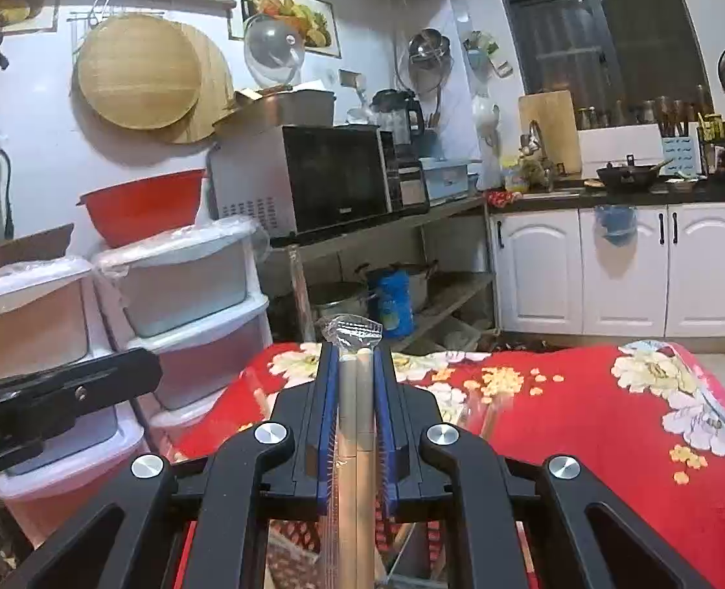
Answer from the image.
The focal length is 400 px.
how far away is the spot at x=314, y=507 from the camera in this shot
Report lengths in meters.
0.070 meters
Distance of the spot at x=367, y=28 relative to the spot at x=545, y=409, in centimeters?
185.0 centimeters
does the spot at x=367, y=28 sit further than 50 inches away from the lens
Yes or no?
yes
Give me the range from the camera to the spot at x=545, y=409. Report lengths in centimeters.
47.0 centimeters
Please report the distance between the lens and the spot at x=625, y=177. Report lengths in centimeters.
134.4 centimeters
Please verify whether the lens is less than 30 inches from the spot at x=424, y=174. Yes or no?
no
